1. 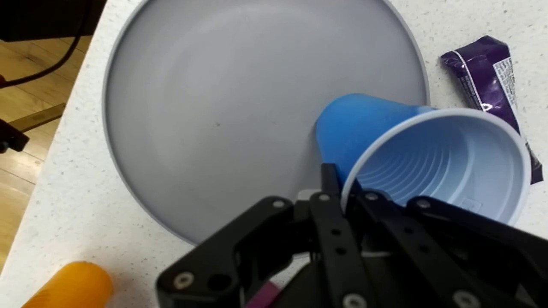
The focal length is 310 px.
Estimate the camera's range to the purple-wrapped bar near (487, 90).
24.2 cm or so.
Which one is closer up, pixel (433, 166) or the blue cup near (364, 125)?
The blue cup near (364, 125) is nearer the lens.
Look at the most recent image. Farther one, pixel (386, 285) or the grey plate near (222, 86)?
My answer is the grey plate near (222, 86).
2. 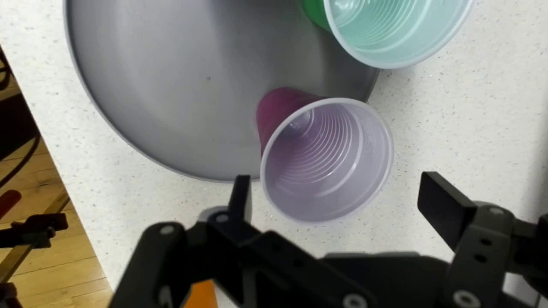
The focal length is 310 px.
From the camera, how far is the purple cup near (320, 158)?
About 27.6 cm from the camera.
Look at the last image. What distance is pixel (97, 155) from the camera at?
Around 28.7 cm.
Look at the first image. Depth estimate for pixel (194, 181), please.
About 28.6 cm.
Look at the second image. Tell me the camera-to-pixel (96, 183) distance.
Around 29.6 cm.
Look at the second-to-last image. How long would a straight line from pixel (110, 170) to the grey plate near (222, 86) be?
Just about 13.1 cm.
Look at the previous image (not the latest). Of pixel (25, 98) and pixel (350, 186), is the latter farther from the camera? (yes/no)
No.
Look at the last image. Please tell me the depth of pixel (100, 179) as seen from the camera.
Somewhere near 29.6 cm.
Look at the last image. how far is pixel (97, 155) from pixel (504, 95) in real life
Close to 44.4 cm.
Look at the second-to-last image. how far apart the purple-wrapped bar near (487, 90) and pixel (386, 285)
Around 22.3 cm, point to point.
